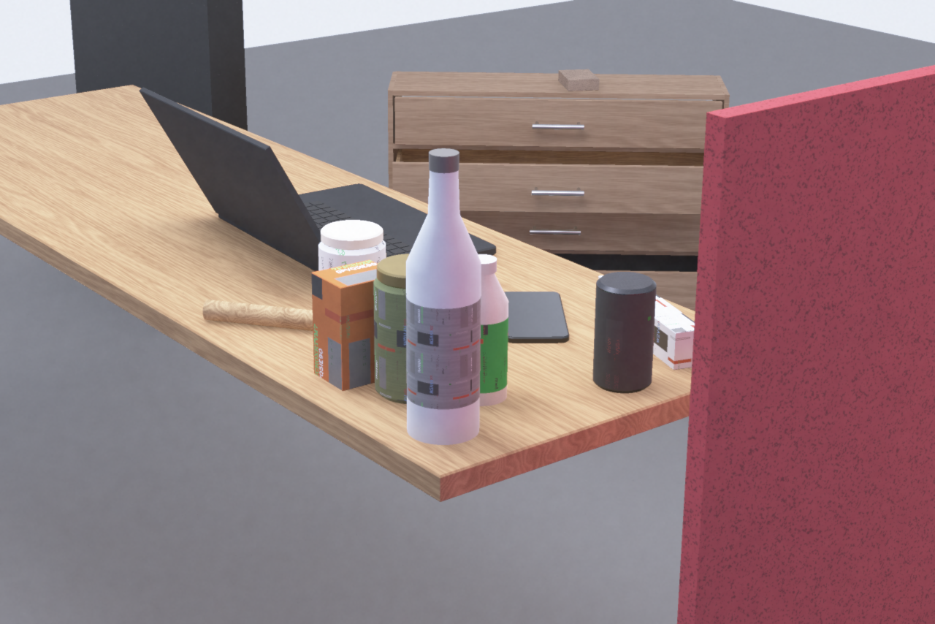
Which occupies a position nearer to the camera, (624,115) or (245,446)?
(245,446)

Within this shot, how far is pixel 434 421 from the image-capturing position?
1792 mm

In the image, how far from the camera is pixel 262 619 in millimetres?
2858

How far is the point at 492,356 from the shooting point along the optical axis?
187.5 cm

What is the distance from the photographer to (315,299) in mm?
1934

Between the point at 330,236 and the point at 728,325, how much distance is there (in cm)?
85.7

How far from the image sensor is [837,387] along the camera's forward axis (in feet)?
4.864

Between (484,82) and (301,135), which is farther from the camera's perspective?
(301,135)

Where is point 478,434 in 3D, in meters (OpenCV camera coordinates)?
(0.012, 0.128, 1.826)

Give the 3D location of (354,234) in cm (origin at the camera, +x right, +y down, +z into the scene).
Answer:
(-13.8, -9.4, 214.0)

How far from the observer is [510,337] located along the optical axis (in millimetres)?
2062

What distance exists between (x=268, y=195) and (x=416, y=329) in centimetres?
53.1

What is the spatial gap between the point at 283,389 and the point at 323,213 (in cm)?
58.3

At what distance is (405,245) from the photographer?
235.9cm

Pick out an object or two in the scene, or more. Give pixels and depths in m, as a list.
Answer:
- can (624,332): 1.898 m
- bottle (443,316): 1.750 m

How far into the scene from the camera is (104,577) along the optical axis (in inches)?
117.38

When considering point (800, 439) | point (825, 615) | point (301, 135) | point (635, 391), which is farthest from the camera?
point (301, 135)

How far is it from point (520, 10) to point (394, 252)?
546.8 cm
